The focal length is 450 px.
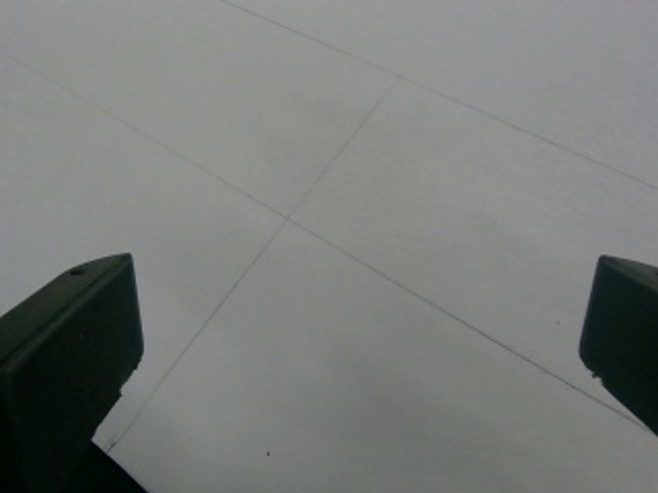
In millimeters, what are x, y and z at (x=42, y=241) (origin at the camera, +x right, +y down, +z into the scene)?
(-126, -2, 191)

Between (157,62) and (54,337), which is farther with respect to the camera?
(157,62)

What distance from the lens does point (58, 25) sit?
247 millimetres

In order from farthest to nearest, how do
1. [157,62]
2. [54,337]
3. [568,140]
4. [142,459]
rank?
1. [157,62]
2. [568,140]
3. [142,459]
4. [54,337]

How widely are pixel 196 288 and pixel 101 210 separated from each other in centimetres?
6.1

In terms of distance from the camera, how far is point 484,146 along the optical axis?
19.9cm

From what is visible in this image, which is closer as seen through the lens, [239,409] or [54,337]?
[54,337]

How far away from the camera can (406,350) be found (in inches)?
6.50

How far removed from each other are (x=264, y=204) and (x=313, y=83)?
7.0 cm

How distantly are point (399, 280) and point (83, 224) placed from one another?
0.139 metres

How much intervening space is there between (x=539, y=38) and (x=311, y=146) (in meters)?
0.128

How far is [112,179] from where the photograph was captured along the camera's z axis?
0.665 ft

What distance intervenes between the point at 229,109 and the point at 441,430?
0.167 meters

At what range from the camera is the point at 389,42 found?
0.227m

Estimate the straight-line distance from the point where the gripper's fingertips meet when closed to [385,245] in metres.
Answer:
0.072

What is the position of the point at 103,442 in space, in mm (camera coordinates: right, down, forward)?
(-81, 70, 157)

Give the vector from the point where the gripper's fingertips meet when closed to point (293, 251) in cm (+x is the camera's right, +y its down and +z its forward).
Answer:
(-2.1, -0.4, 7.1)

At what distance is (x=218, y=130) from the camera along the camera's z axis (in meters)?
0.210

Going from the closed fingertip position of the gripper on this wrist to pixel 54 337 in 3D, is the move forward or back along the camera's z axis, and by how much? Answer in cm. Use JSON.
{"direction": "back", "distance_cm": 4.9}

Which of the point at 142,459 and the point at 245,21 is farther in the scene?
the point at 245,21

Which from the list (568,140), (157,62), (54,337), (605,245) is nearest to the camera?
(54,337)

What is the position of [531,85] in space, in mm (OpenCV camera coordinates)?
(95, -76, 211)

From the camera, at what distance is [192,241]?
0.188 meters

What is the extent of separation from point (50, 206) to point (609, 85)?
0.263m

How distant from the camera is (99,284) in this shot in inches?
3.01

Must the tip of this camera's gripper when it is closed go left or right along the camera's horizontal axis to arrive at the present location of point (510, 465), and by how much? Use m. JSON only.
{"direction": "right", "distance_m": 0.054}

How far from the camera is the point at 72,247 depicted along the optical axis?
0.622 feet
